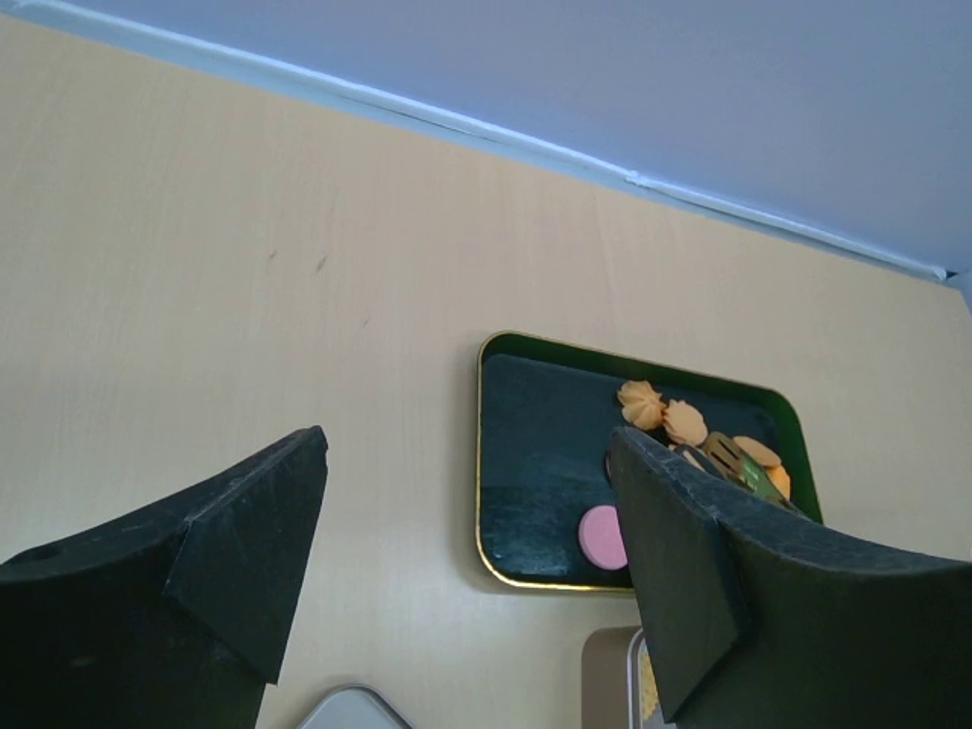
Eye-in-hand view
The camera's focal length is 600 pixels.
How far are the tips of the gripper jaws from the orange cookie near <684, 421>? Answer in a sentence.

The gap from the gripper tips to the orange cookie near <684, 421> is around 36.6cm.

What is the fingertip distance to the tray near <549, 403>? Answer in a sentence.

The straight-line distance between the gripper tips and the tray near <549, 403> is 31.0cm.

